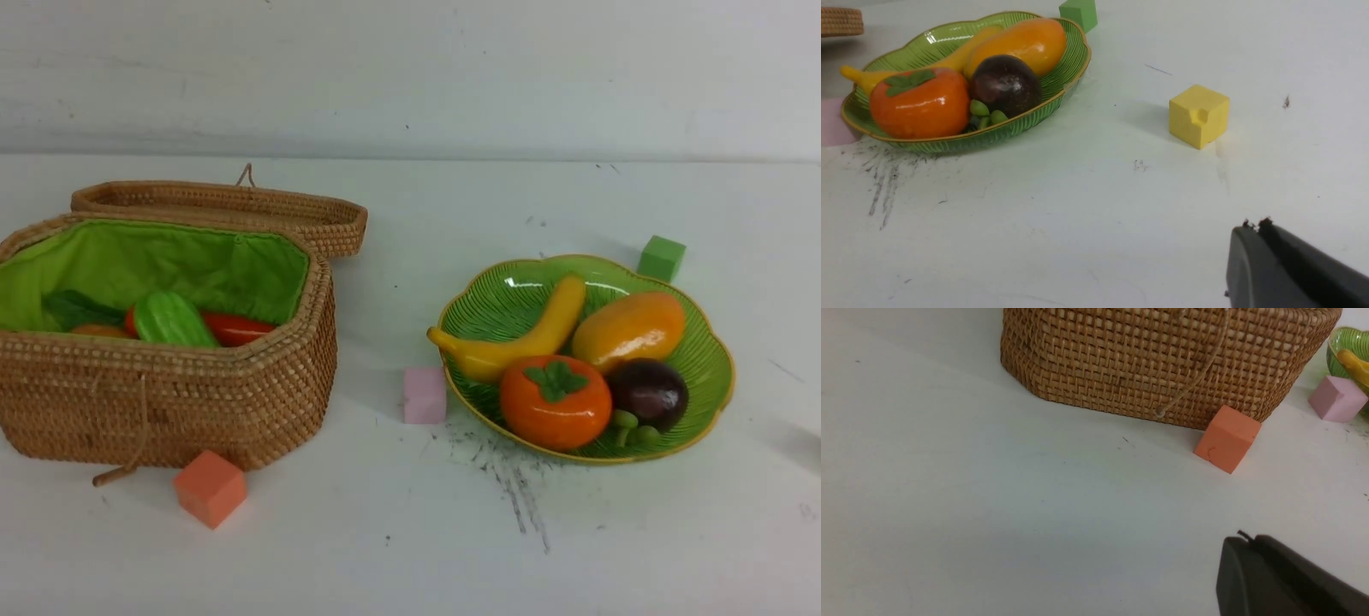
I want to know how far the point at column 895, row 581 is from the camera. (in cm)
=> 19.3 centimetres
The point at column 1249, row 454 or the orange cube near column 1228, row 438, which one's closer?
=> the orange cube near column 1228, row 438
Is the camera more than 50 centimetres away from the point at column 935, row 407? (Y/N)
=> N
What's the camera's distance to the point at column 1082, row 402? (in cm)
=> 32.1 centimetres
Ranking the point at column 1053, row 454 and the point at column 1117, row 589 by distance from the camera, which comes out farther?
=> the point at column 1053, row 454
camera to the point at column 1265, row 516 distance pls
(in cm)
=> 30.7 centimetres
